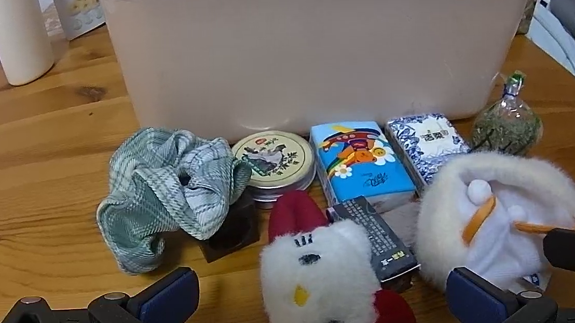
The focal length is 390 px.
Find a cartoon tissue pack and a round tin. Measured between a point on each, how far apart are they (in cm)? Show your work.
Cartoon tissue pack: pixel (358, 161), depth ≈ 22.9 cm
Round tin: pixel (275, 161), depth ≈ 22.7 cm
Difference in the image plane ≈ 4.9 cm
Depth difference = 22.9 - 22.7 = 0.2 cm
Straight-line distance = √(difference in the image plane² + depth difference²) = √(4.9² + 0.2²) = 4.9 cm
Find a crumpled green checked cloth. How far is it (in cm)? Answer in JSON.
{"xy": [163, 187], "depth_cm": 15.9}
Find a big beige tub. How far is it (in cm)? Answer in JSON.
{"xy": [314, 47], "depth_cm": 21.1}
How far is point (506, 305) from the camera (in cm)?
9.7
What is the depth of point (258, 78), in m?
0.221
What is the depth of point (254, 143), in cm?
23.9
